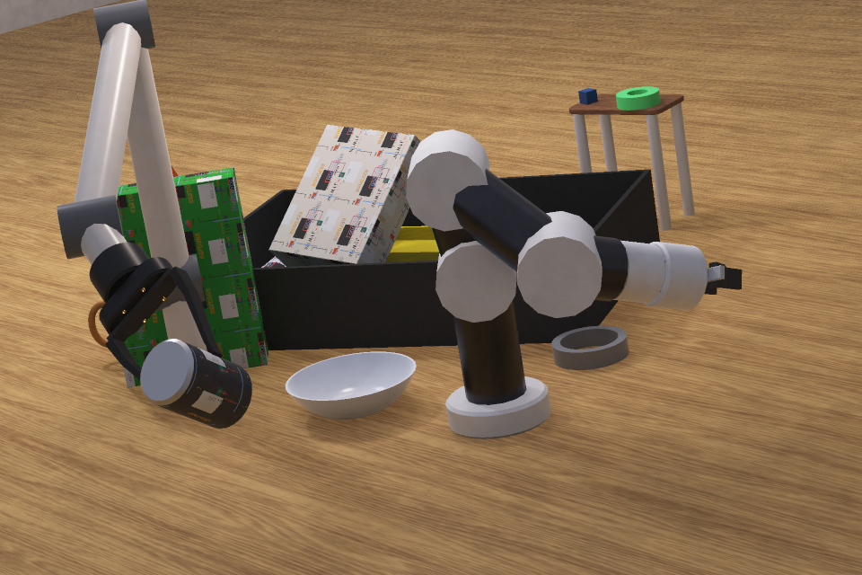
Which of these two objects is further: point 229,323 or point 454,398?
point 229,323

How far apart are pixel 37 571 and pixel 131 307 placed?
1.031 ft

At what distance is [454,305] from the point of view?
2597 millimetres

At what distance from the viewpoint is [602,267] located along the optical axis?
2.508 meters

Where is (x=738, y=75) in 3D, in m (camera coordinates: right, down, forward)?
(0.592, -0.407, 4.238)

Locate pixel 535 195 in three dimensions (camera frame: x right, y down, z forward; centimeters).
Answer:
(15.7, -13.8, 330.2)

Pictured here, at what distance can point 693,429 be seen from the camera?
2568 mm

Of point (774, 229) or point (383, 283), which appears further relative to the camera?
point (774, 229)

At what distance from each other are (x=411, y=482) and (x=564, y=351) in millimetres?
363

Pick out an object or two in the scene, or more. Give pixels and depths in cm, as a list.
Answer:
- box (347, 199): 310.9 cm
- block (588, 96): 337.7 cm

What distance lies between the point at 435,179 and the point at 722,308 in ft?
1.916

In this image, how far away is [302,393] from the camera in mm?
2826

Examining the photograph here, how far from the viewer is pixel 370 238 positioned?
3.059m

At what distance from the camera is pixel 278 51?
17.080 feet

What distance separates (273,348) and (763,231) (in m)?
0.754

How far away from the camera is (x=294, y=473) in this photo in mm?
2631

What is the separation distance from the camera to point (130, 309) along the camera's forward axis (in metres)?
2.472

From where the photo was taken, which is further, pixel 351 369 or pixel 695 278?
pixel 351 369
